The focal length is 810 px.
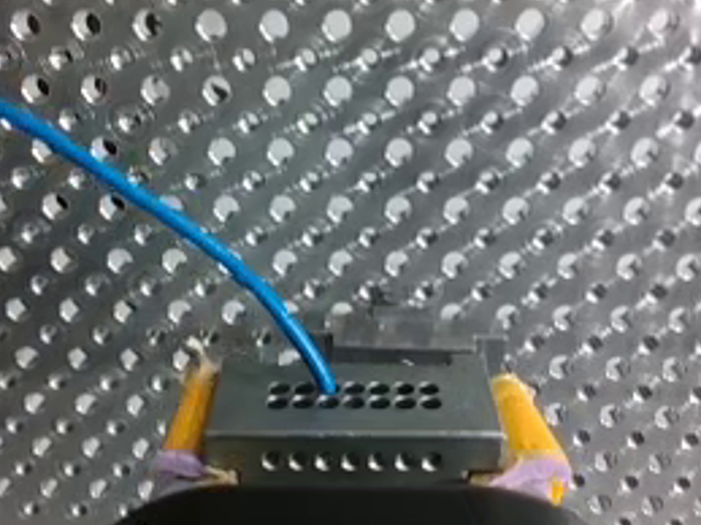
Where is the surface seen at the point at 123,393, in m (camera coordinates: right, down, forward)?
(-0.087, 0.051, 0.312)

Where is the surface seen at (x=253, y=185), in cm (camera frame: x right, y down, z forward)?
(-3.4, -2.7, 28.1)

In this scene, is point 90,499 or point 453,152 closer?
point 453,152

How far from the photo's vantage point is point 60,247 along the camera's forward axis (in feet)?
0.955

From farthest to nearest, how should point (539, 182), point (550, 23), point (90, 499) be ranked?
point (90, 499)
point (539, 182)
point (550, 23)

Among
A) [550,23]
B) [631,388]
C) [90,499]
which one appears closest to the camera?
[550,23]

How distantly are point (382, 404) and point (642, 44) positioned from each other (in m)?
0.187

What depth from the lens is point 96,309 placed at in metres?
0.299

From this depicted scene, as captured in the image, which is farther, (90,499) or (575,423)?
(90,499)

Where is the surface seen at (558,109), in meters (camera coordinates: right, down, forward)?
(0.067, -0.049, 0.265)

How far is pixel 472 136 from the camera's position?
269 millimetres

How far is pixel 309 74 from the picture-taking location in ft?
0.866

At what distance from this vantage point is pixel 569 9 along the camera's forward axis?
25.3 cm

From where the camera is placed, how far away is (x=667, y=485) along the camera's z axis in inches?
12.43

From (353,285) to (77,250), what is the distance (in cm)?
9.9

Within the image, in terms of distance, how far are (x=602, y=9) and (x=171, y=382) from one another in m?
0.199

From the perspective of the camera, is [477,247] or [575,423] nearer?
[477,247]

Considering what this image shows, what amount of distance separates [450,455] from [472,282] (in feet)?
0.602

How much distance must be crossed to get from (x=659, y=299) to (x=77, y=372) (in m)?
0.216

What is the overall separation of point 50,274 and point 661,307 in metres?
0.219

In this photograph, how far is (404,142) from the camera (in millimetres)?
272

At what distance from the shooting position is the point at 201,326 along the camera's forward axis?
300 millimetres

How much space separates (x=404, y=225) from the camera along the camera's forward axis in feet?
0.924
